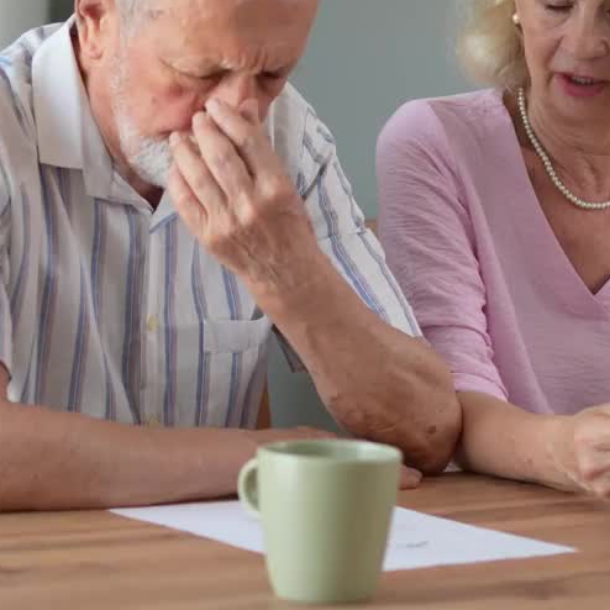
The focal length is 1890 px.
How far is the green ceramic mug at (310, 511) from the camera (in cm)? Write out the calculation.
Opposite edges: (237, 488), (400, 488)
Actual span ≈ 9.5 cm
Span in the image = 400 - 237 = 163 px
Distance from the camera = focal length × actual span / span in the image = 1890 × 9.5 / 163 = 110.2 cm
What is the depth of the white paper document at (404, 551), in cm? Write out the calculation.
Opposite edges: (116, 510), (570, 551)
Actual span ≈ 31.9 cm
Span in the image = √((570 - 116)² + (551 - 510)²) = 456 px
Distance from the camera = focal length × actual span / span in the image = 1890 × 31.9 / 456 = 132.2 cm
